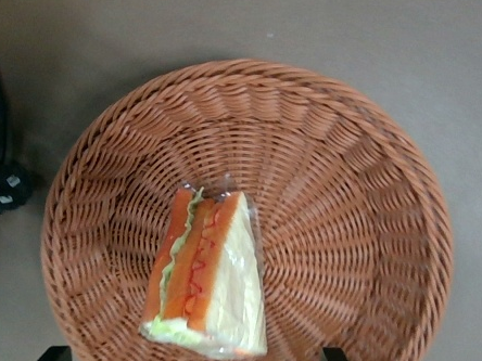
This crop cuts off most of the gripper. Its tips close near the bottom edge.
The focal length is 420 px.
Would a 400 mm advance of the TCP along its approach vector fall short of the woven basket at pixel (358, 193)? Return JSON.
=> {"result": false}
What lateral offset do the fingertips have to make up to be aligned with the woven basket at pixel (358, 193), in millimetres? Return JSON. Positive means left.
=> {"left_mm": -111}
Do you know how far the fingertips are from the sandwich at pixel (207, 276), in millimetres? Return JSON.
=> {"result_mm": 85}
